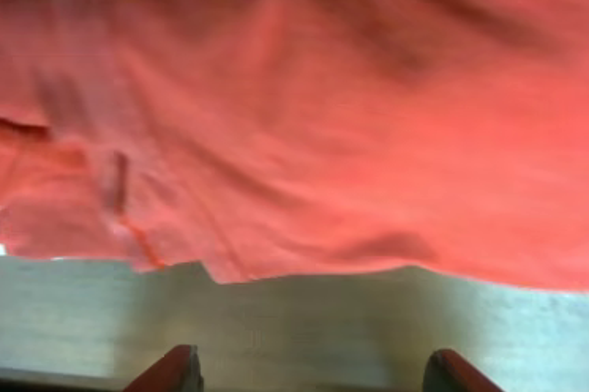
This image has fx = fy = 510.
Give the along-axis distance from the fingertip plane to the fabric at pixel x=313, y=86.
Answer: 3.0in or so.
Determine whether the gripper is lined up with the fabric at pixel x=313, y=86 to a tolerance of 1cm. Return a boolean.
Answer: false
